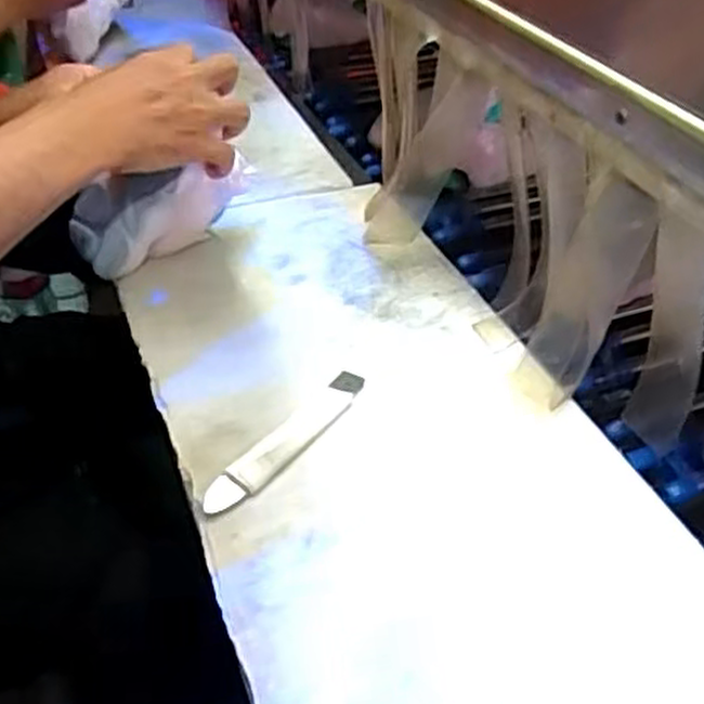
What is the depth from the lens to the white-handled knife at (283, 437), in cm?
61.1
